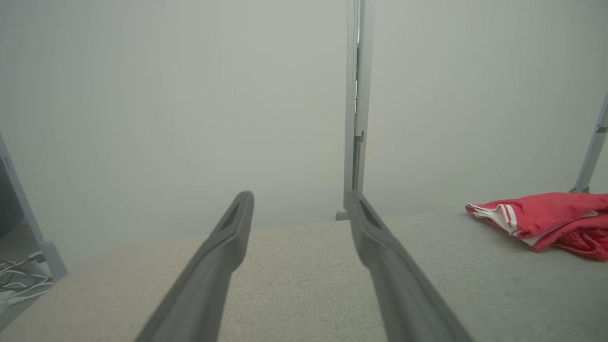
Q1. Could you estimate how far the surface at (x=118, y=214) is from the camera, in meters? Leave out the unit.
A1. 0.666

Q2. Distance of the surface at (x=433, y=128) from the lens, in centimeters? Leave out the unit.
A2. 74.4

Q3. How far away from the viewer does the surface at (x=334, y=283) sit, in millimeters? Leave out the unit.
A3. 302

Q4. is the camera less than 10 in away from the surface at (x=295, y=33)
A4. no

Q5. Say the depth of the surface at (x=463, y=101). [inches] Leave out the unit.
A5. 28.6

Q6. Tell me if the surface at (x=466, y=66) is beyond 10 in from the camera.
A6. yes

